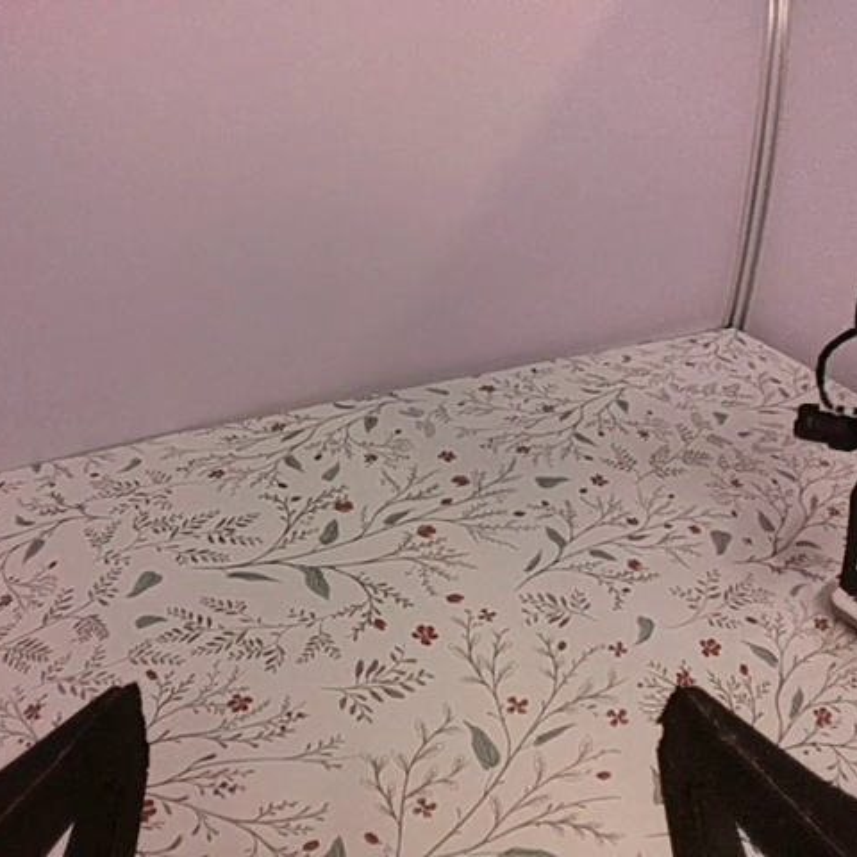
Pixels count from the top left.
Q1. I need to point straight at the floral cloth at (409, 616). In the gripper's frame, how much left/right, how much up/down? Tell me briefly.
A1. Go 0.4 centimeters to the right and 20.4 centimeters down.

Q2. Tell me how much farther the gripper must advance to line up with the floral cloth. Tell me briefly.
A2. 24.0 centimeters from the fingertips.

